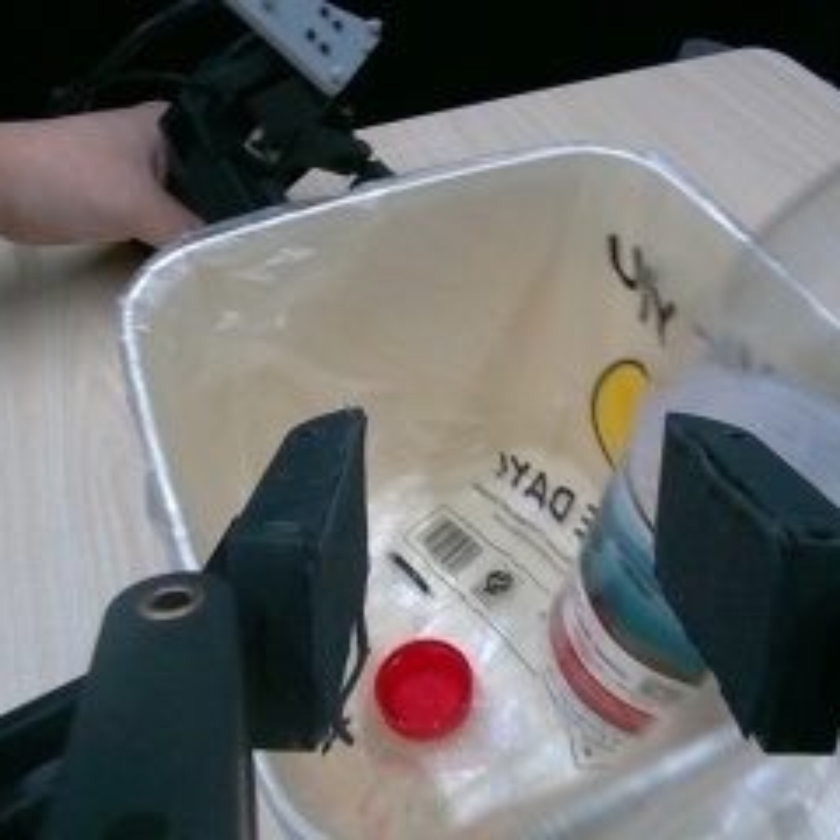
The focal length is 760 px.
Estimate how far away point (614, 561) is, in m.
0.183
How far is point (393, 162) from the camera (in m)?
0.471
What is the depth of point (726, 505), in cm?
8.1
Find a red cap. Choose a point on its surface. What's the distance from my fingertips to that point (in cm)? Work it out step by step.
Where the fingertips would meet: pixel (506, 463), depth ~ 11.2 cm
Red cap: pixel (425, 677), depth ~ 25.3 cm
Forward = object depth - fingertip depth = 25.3 - 11.2 = 14.1 cm
Right of the fingertips ~ -1.6 cm
Down from the fingertips ~ 7.9 cm
Distance = sqrt(forward**2 + right**2 + down**2) = sqrt(14.1**2 + (-1.6)**2 + 7.9**2) = 16.2 cm
